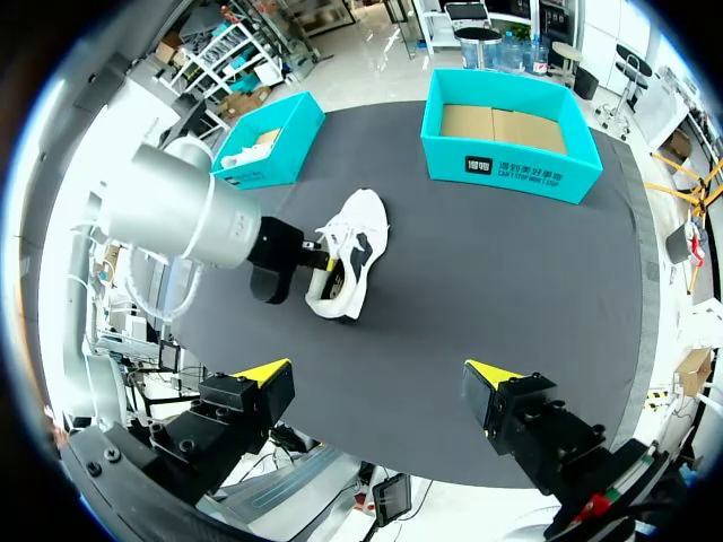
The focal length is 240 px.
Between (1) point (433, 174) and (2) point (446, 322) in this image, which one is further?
(1) point (433, 174)

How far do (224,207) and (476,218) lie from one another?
449mm

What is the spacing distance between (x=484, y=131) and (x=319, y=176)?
471mm

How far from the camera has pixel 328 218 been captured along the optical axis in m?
0.571

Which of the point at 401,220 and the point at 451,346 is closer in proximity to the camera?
the point at 451,346

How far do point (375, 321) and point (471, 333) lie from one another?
19.3 cm

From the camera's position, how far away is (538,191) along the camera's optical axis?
0.411 metres

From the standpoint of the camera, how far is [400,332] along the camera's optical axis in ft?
1.504

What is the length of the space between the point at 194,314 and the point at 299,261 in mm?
704

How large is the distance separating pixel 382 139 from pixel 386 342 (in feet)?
1.734

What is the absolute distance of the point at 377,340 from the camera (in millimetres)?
469

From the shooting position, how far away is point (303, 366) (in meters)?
0.508

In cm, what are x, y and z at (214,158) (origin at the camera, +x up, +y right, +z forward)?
(72.0, -99.9, 104.0)

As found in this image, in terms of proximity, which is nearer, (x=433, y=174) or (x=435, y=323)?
(x=435, y=323)

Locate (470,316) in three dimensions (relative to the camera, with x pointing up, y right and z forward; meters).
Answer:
(-0.074, 0.173, 0.424)

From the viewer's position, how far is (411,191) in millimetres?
518

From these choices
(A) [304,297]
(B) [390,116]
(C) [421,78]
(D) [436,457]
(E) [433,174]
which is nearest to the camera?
(D) [436,457]

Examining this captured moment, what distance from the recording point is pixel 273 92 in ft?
8.198

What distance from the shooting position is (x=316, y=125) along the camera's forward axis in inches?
25.94

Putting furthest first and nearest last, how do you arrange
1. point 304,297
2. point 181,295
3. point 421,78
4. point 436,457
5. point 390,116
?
point 421,78, point 181,295, point 390,116, point 304,297, point 436,457

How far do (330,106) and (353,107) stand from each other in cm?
174.4

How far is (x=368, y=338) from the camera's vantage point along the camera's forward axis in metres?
0.475

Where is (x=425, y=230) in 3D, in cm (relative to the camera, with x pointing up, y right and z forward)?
(9.9, 9.6, 48.7)
